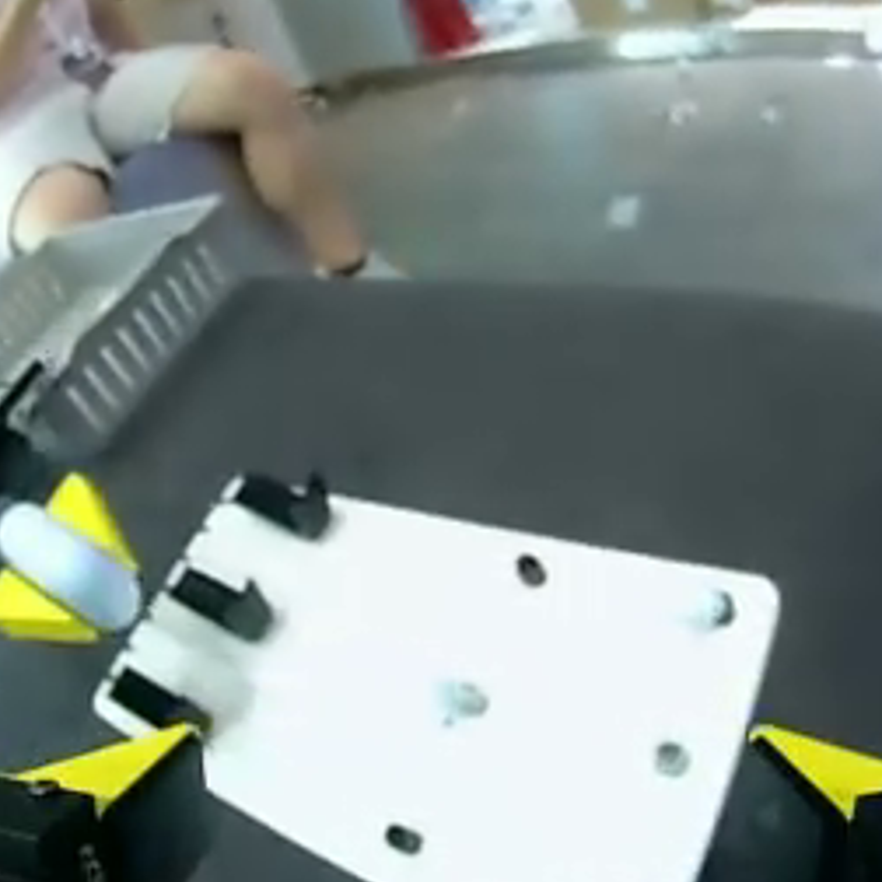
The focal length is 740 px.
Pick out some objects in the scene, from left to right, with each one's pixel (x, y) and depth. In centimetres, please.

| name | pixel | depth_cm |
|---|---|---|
| black clip | [134, 691] | 30.2 |
| black clip | [243, 614] | 31.7 |
| black clip | [306, 512] | 34.4 |

